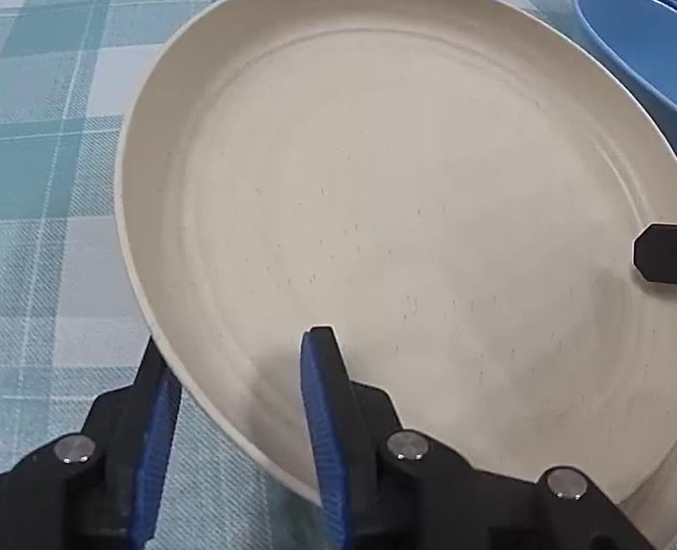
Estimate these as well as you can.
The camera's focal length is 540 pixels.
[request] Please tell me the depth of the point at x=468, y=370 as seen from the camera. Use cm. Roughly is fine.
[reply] Close to 15 cm.
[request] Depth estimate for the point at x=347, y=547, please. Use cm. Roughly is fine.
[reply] That's 7 cm.
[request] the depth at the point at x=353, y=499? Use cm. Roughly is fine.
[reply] Somewhere near 8 cm.
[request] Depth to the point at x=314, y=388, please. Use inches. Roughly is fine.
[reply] Its depth is about 4 in.
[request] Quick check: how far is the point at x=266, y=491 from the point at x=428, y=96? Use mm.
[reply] About 152 mm, straight-line.
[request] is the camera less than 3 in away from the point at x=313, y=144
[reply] No.
